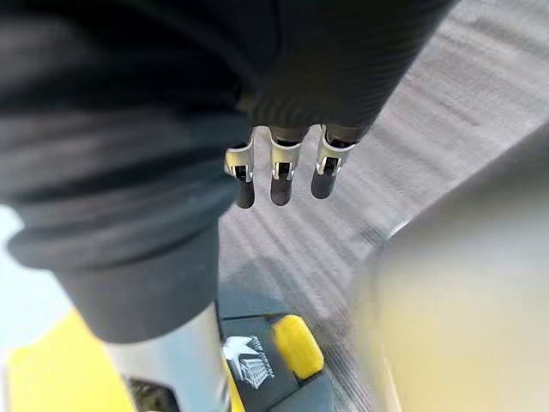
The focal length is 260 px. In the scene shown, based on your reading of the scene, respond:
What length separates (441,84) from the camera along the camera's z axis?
57.8cm

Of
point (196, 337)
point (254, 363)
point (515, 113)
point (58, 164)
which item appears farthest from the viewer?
point (515, 113)

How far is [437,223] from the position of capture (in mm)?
150

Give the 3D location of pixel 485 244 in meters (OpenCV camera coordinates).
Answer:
(0.102, 0.013, 0.121)

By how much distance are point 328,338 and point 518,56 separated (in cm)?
70.8

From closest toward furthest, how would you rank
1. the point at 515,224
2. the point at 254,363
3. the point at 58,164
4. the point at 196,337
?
the point at 58,164 → the point at 196,337 → the point at 515,224 → the point at 254,363

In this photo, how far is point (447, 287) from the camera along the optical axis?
12.9 centimetres

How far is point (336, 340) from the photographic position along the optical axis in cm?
55.8

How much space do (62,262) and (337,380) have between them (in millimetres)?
623

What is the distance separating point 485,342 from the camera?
156mm

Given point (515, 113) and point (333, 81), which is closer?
point (333, 81)

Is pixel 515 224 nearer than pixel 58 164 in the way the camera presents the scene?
No

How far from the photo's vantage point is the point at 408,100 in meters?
0.60

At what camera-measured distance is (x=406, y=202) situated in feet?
1.85

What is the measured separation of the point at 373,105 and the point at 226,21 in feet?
0.18

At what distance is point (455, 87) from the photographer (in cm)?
56.4

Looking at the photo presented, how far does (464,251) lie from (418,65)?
0.66 metres

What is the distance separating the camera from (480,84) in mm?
541

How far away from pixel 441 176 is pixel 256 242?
1.471 feet

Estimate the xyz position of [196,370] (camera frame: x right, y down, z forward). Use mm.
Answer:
(-17, 37, 63)

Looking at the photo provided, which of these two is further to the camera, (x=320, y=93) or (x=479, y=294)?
(x=479, y=294)

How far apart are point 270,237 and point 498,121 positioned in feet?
1.78

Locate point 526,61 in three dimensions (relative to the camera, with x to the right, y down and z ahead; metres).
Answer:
(0.524, -0.315, 0.511)
